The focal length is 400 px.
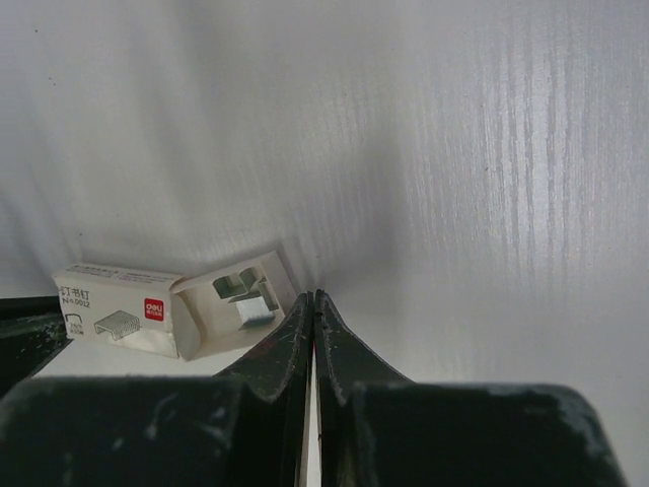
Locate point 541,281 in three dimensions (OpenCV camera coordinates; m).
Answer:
(0.073, 0.012, 0.134)

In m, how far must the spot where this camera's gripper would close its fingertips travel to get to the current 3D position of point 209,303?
0.044

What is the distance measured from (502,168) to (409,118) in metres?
0.033

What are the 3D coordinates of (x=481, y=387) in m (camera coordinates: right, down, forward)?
(0.013, 0.012, 0.034)

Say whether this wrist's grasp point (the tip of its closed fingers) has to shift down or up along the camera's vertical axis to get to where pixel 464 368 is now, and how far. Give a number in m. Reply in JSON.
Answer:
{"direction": "down", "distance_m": 0.027}

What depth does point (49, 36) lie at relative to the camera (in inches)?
5.56

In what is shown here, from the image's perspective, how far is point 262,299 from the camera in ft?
0.508

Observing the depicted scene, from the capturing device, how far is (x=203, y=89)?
0.136 metres

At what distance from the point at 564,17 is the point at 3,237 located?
0.232m

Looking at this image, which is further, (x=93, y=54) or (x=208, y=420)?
(x=93, y=54)

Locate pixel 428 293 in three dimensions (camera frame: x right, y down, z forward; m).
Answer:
(0.038, 0.017, 0.144)

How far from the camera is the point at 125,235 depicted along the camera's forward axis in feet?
0.539

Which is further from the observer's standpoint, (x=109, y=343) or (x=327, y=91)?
(x=109, y=343)

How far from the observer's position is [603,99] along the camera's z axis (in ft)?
0.367

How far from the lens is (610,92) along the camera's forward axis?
0.111 metres

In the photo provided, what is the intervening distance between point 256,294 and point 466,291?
7.8 cm

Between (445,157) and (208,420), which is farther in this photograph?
(445,157)

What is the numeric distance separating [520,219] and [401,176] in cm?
4.1

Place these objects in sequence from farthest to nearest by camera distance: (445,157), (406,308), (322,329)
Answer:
(406,308) > (445,157) > (322,329)

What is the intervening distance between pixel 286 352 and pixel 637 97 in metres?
0.118

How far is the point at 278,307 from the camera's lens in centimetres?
15.5

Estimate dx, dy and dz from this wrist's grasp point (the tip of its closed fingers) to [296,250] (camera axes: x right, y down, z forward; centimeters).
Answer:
(-0.7, -1.9, 0.0)

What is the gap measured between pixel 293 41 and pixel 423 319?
10.6 cm

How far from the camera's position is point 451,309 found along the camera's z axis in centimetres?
14.4

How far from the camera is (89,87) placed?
0.145 meters

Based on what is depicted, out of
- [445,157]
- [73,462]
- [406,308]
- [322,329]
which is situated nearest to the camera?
[73,462]

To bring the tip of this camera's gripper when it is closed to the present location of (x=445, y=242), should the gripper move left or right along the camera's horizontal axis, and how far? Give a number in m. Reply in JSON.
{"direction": "right", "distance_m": 0.045}
